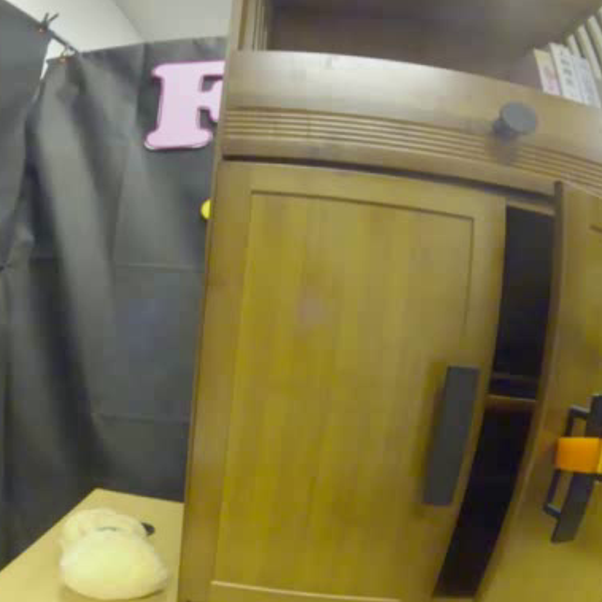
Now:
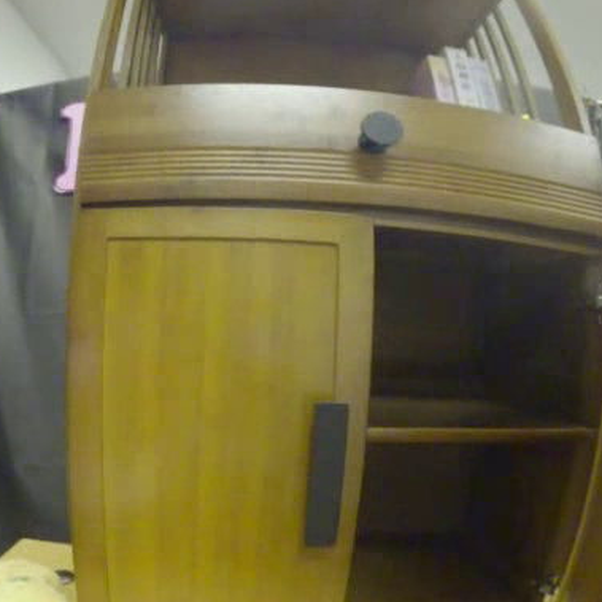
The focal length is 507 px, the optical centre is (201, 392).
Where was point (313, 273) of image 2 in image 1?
[449, 244]
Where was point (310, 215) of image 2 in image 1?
[447, 188]
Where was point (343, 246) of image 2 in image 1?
[478, 221]
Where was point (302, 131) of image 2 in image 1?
[440, 109]
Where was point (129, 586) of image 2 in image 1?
[237, 538]
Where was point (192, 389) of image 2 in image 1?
[328, 346]
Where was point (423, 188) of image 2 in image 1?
[549, 175]
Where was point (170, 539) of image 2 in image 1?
[287, 491]
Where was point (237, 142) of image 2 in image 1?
[380, 113]
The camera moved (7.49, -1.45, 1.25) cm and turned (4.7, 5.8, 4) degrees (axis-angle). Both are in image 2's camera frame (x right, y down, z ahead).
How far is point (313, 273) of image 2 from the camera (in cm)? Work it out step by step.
In image 1: (449, 244)
Lens distortion: too large to triangulate
Depth by eye ≈ 44.0 cm
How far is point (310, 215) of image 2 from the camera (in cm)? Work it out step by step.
In image 1: (447, 188)
Lens distortion: too large to triangulate
Depth by eye ≈ 43.2 cm
